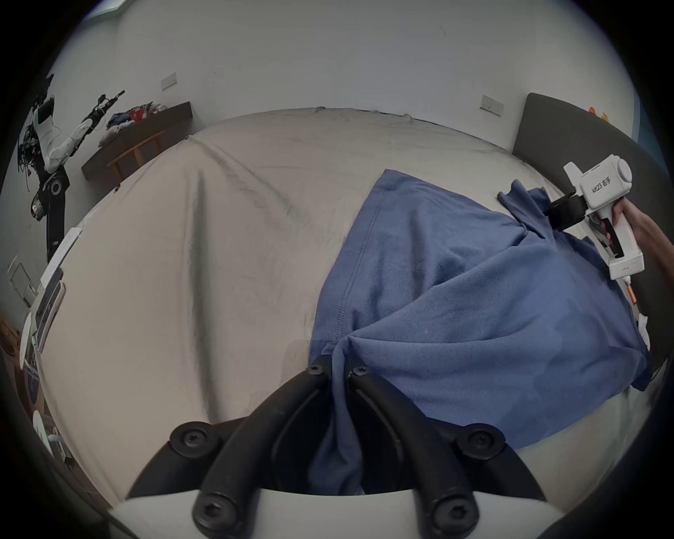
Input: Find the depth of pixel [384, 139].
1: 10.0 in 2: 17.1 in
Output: 2
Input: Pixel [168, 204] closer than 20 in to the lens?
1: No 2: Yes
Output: 2
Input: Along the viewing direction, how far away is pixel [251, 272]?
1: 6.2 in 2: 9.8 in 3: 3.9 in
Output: 1
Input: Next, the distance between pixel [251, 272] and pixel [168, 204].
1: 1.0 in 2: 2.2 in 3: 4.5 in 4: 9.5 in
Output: 4
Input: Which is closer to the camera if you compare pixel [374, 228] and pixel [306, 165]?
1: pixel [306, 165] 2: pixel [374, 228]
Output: 2
